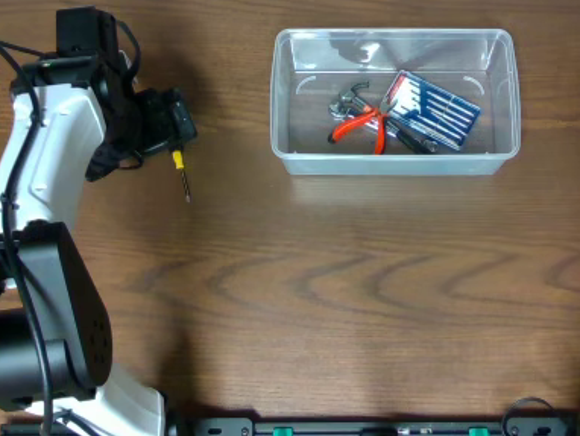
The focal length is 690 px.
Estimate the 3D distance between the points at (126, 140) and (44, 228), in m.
0.306
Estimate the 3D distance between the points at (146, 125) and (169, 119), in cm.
2.7
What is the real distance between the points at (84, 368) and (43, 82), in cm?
26.3
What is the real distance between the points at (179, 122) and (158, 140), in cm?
3.7
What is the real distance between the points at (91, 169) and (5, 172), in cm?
30.9
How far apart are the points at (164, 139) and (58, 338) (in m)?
0.362
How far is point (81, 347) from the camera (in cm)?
46.2
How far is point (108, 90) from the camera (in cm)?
62.8
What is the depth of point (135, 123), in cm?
74.7
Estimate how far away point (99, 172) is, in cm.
81.6
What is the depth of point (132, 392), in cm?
64.1
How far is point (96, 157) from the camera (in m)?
0.791
